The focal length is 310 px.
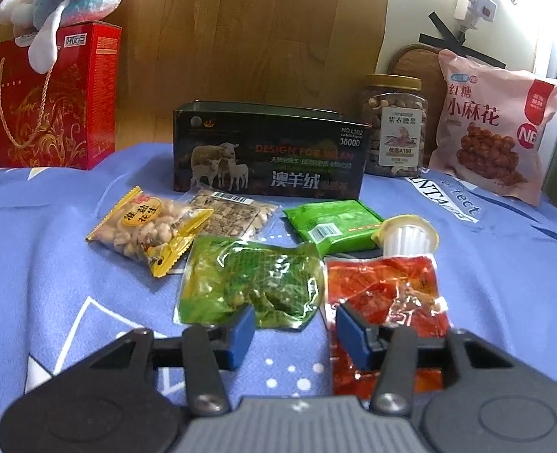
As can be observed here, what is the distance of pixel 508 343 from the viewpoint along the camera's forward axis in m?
0.153

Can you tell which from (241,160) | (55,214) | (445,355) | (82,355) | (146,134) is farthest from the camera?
(146,134)

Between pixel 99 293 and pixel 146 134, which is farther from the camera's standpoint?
pixel 146 134

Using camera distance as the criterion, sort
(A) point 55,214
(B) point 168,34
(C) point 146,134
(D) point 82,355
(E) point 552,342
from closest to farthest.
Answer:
(D) point 82,355 → (E) point 552,342 → (A) point 55,214 → (B) point 168,34 → (C) point 146,134

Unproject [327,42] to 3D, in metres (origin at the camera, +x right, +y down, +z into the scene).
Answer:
(0.072, -0.296, 0.427)

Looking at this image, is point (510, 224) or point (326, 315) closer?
point (326, 315)

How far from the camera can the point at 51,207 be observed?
23.7 centimetres

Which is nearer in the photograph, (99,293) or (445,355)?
(445,355)

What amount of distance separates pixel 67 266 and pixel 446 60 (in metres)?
0.607

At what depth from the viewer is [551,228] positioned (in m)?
0.326

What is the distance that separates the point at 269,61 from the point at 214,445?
0.493 meters

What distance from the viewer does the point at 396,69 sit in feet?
1.495

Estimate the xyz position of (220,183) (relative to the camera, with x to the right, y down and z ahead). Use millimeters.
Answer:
(-59, -44, 311)

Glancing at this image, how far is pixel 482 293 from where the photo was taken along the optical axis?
196 mm

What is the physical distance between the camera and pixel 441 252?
0.244 metres

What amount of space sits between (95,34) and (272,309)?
381mm

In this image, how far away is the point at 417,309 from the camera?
6.04 inches

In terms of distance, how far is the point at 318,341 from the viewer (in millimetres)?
160

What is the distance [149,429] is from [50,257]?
0.194 metres

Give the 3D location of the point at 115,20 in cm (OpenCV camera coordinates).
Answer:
(-26.7, -32.9, 35.9)

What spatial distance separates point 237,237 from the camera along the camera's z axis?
228 mm

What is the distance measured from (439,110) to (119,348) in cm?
58.3

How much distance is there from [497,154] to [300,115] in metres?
0.326
